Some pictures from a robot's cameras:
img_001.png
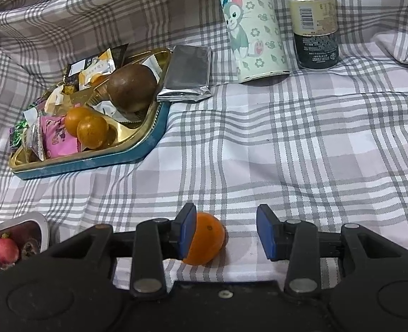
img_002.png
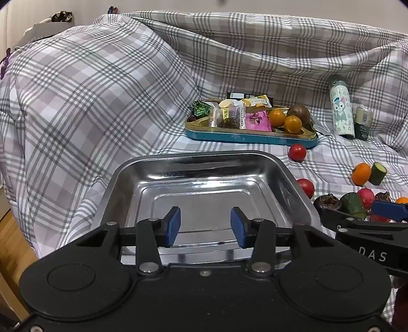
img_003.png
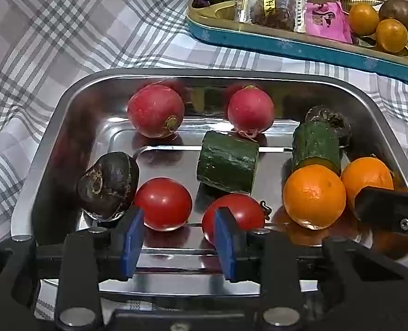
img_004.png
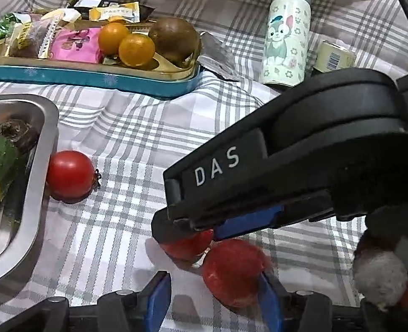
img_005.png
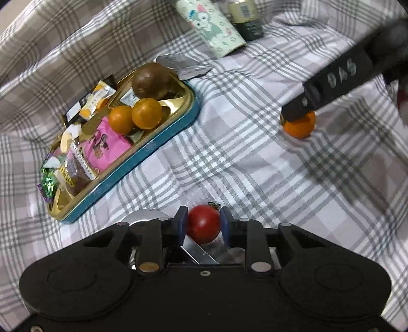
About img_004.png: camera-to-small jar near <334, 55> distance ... 0.406 meters.
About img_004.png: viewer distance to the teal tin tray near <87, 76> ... 0.316 meters.
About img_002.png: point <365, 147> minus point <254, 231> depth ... 0.261 meters.
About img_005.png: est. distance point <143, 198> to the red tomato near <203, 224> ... 0.108 meters.
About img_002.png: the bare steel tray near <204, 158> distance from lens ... 0.297 meters.
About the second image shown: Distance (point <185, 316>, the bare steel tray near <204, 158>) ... 0.263 meters.
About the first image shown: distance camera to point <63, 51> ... 0.421 meters.
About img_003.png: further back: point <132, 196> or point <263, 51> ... Point <263, 51>.
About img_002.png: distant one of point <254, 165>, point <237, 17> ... Point <237, 17>.
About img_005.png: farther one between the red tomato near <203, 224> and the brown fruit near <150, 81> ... The brown fruit.
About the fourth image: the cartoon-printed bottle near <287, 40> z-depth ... 0.403 meters.
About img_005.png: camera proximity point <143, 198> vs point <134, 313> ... Point <134, 313>.
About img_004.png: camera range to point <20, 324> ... 0.071 meters.
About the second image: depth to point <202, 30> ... 0.449 meters.
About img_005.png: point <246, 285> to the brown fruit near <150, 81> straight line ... 0.258 meters.
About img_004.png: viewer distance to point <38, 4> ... 0.439 meters.
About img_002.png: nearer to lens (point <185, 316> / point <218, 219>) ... Point <185, 316>.
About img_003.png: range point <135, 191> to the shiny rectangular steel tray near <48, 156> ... 0.061 meters.
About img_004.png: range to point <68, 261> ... 0.175 meters.
